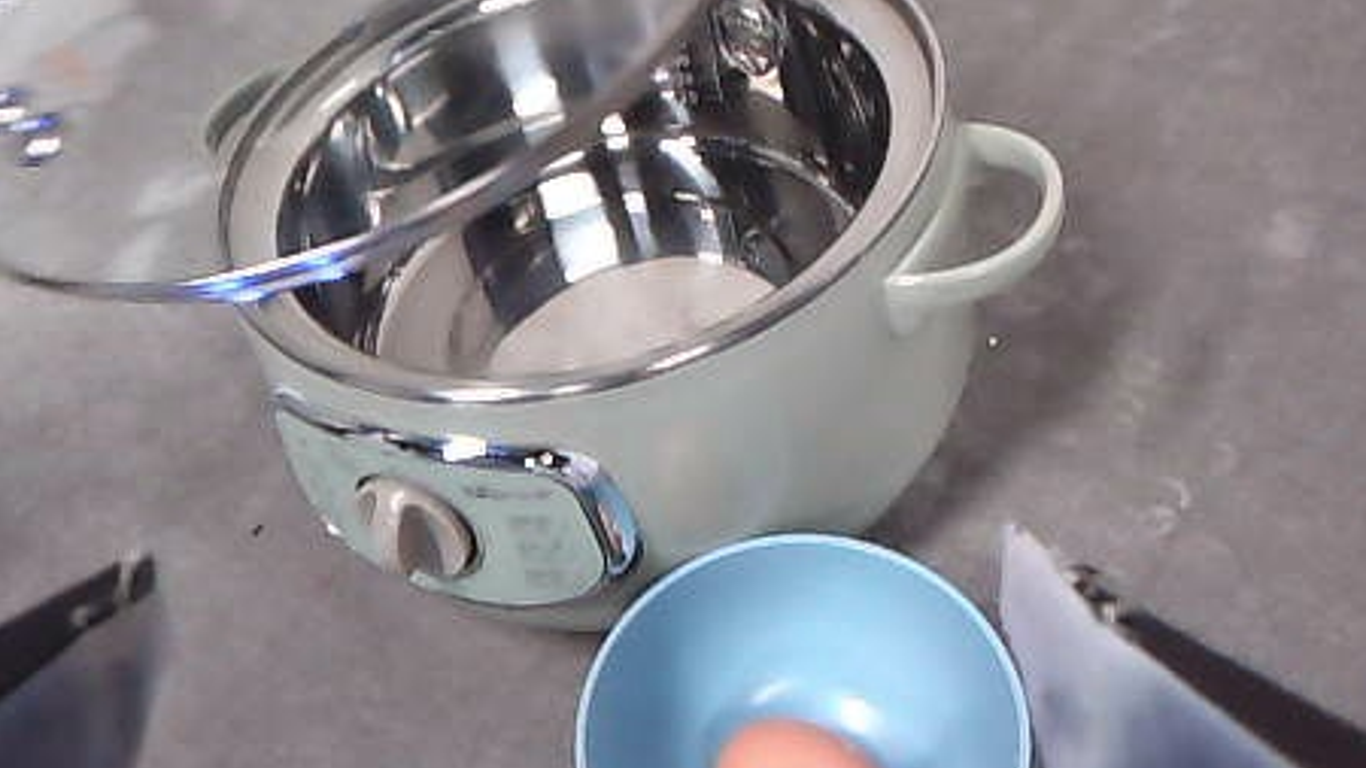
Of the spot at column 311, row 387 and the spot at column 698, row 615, the spot at column 311, row 387 is higher.
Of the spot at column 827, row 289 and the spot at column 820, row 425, the spot at column 827, row 289 is higher.
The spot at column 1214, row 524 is 0.0 inches above the tabletop.
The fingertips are 11.1 inches off the tabletop.
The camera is 15.6 inches above the tabletop.
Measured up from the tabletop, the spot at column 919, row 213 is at 4.9 inches.
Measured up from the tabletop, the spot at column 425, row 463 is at 4.4 inches.
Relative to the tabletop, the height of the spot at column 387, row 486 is 4.0 inches.
